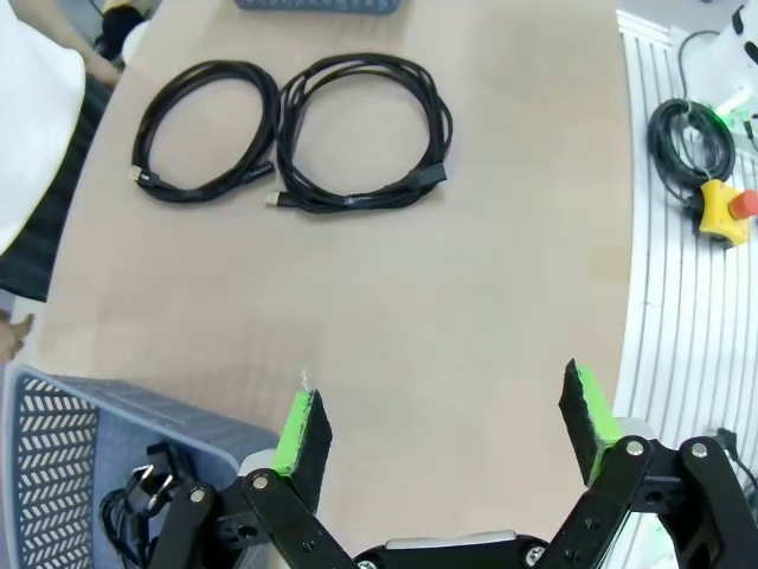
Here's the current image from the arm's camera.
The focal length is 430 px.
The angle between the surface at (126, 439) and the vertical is 89°.
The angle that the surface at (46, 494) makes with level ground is 87°.
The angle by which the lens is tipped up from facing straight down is 10°.
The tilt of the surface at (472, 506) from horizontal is 0°.
